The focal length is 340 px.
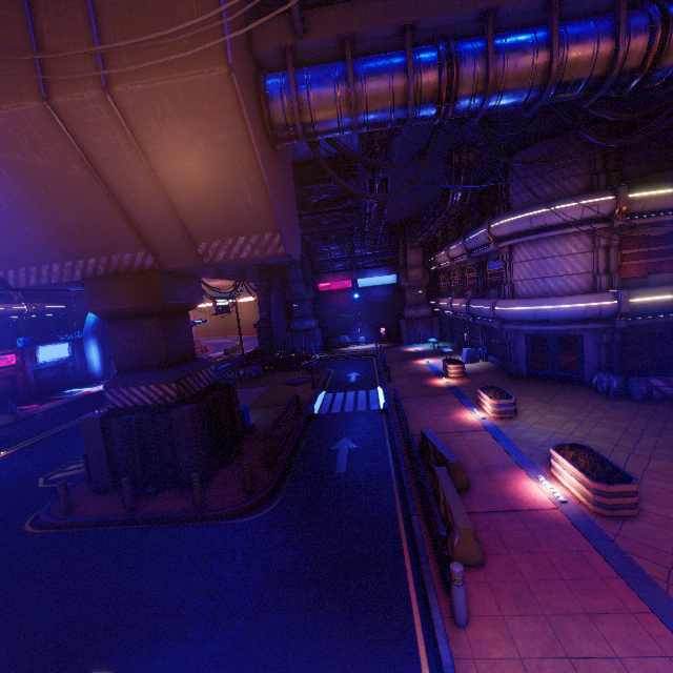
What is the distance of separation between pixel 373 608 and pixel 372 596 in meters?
0.25

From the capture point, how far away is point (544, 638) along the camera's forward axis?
5430mm

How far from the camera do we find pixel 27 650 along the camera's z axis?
642 cm

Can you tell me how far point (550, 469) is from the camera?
10.1 m

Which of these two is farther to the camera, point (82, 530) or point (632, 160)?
point (632, 160)

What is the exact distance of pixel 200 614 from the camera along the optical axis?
678cm

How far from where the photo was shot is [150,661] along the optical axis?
595cm

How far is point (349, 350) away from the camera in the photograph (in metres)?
37.2

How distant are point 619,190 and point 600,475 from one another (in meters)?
13.4

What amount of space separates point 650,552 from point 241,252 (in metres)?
12.4

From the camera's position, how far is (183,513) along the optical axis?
32.7 ft

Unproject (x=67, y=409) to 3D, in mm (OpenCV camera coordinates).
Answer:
(-20185, 5491, 25281)

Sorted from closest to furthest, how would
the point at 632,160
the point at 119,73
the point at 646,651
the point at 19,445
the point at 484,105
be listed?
the point at 646,651 < the point at 119,73 < the point at 484,105 < the point at 632,160 < the point at 19,445

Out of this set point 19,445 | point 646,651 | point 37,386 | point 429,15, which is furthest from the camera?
point 37,386

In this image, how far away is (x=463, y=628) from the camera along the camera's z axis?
574 centimetres

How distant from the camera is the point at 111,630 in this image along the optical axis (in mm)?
6645

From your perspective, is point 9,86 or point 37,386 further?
point 37,386

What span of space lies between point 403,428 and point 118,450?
1044 centimetres

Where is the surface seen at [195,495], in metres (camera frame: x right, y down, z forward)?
(-4.24, 4.78, 10.09)

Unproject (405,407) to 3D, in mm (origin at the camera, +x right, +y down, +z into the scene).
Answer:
(3476, 3583, 16984)

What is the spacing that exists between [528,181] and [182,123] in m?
16.9

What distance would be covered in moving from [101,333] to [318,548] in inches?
1517
